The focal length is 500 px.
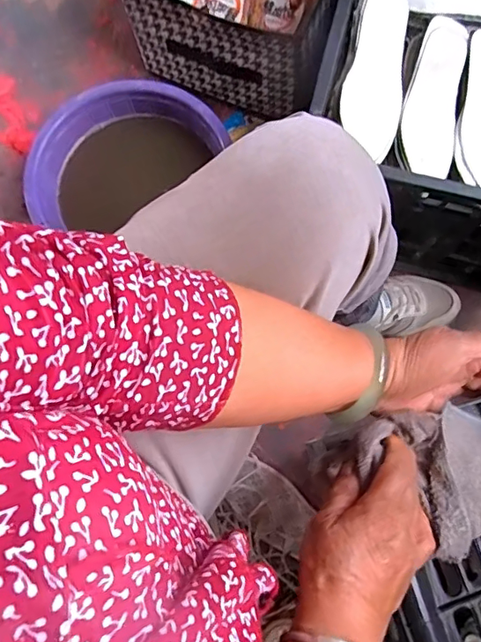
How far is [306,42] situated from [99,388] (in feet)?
1.970

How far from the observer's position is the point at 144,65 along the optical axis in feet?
2.861

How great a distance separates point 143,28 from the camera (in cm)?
76.9

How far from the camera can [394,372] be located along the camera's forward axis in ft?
1.165

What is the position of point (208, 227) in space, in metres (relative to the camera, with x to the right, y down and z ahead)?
(-0.019, -0.057, 0.316)

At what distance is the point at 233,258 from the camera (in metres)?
0.317

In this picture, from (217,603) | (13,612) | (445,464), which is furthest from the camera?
(445,464)

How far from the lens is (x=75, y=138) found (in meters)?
0.793

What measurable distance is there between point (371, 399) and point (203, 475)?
15.1 cm

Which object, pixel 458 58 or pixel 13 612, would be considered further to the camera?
pixel 458 58

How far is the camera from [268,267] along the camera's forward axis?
31.9 cm

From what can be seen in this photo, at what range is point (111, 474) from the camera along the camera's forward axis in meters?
0.211

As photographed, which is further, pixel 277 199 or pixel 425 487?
pixel 425 487

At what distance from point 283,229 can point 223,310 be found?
6.5cm

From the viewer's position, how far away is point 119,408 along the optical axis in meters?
0.266

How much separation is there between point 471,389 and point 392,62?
394mm

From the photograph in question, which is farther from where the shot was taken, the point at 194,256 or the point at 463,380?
the point at 463,380

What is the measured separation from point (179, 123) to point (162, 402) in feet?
2.074

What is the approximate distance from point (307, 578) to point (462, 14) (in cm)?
66.0

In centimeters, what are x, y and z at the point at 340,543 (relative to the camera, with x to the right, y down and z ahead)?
(6.3, 14.0, 31.2)

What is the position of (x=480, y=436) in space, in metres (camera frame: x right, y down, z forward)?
(0.195, 0.094, 0.394)

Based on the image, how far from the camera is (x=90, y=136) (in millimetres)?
800

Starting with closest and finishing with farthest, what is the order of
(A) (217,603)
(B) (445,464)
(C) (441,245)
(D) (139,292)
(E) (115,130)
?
(A) (217,603) → (D) (139,292) → (B) (445,464) → (C) (441,245) → (E) (115,130)
